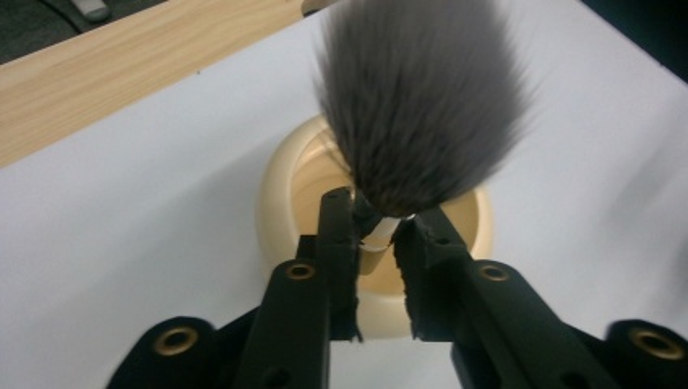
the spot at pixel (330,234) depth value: 8.7 centimeters
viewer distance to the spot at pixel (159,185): 22.5 centimeters
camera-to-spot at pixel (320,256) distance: 8.1 centimeters
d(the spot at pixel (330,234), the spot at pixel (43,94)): 29.0 centimeters
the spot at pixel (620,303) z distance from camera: 25.4 centimeters
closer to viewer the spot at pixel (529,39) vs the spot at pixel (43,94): the spot at pixel (43,94)
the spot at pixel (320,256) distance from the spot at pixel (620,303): 27.7 centimeters
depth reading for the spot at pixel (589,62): 34.9 centimeters
